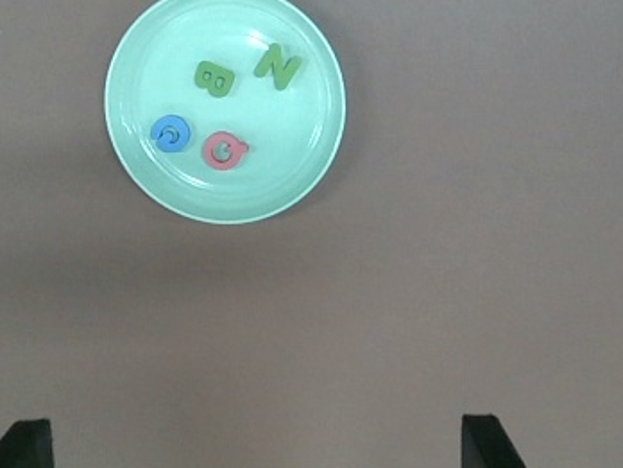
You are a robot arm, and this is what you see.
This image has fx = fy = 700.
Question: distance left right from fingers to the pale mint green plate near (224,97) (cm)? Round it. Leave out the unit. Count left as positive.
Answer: +5

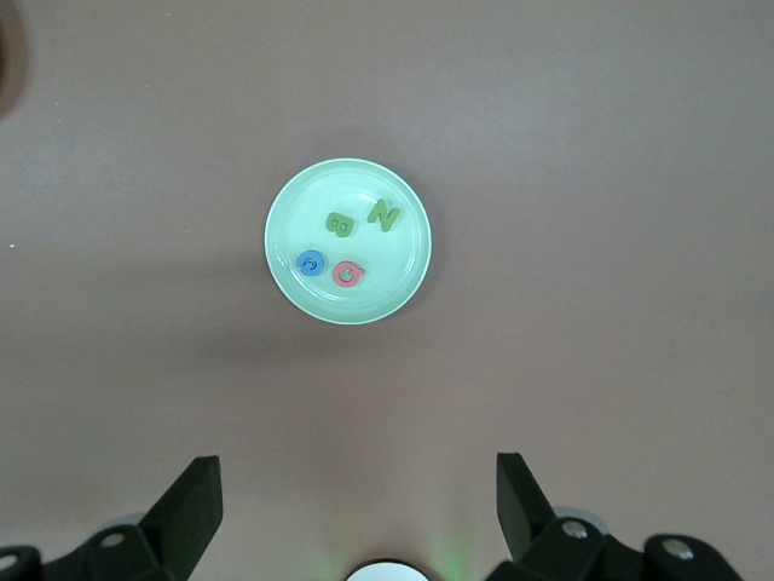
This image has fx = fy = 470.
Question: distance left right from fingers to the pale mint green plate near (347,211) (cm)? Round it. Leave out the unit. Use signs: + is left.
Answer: +4

